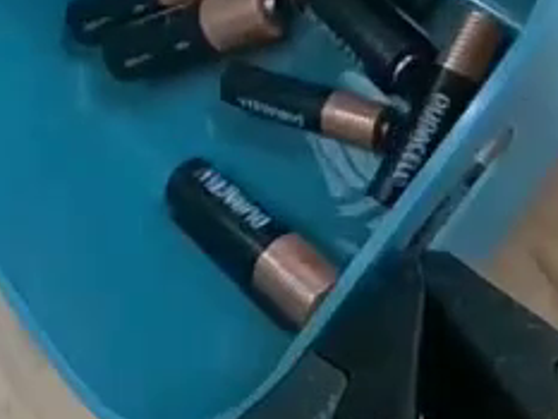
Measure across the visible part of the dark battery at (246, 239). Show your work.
Physical size ≈ 1.4 cm
Edge pixels: (221, 267), (270, 214)
Apparent size = √((270 - 221)² + (267 - 214)²) = 72 px
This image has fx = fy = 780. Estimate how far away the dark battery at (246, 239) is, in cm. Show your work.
Depth = focal length × physical size / apparent size = 780 × 1.4 / 72 = 15.2 cm
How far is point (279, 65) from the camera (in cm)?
17.6
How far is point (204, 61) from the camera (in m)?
0.185
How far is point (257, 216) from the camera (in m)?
0.157
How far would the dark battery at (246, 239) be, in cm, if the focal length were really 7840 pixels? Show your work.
Depth = focal length × physical size / apparent size = 7840 × 1.4 / 72 = 152.4 cm
